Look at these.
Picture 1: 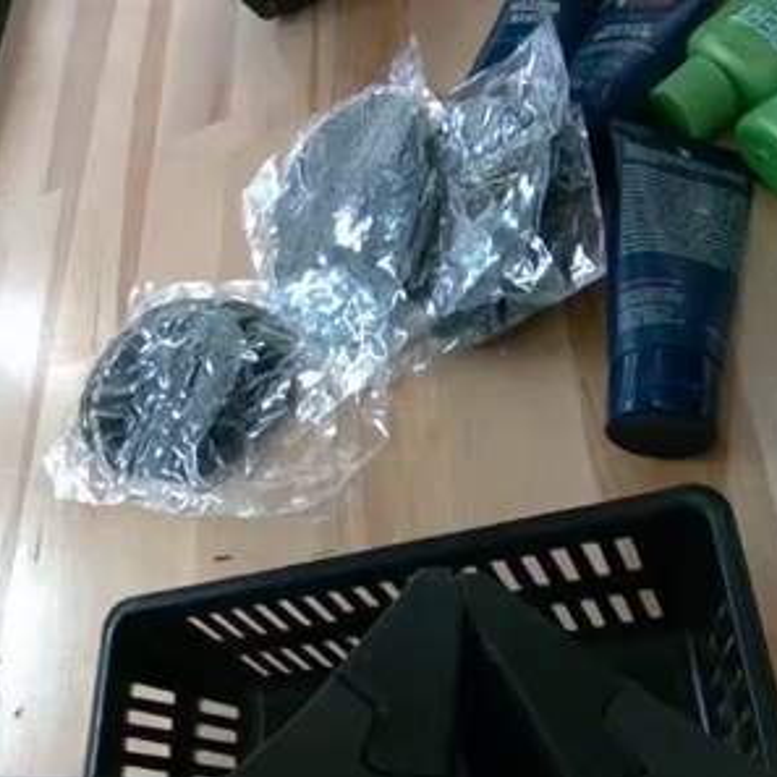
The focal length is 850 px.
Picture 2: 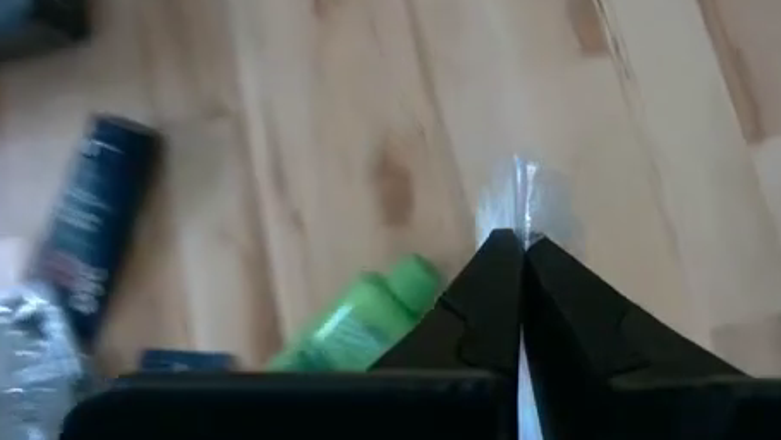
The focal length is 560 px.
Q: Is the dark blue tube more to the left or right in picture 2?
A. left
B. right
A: A
